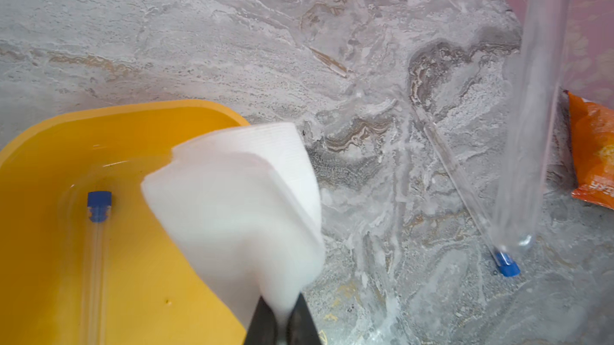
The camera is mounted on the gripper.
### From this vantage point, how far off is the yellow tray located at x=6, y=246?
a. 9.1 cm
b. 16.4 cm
b. 16.4 cm

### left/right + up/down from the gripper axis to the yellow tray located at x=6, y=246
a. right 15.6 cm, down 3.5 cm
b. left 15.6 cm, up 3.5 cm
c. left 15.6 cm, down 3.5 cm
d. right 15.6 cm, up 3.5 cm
c. left 15.6 cm, down 3.5 cm

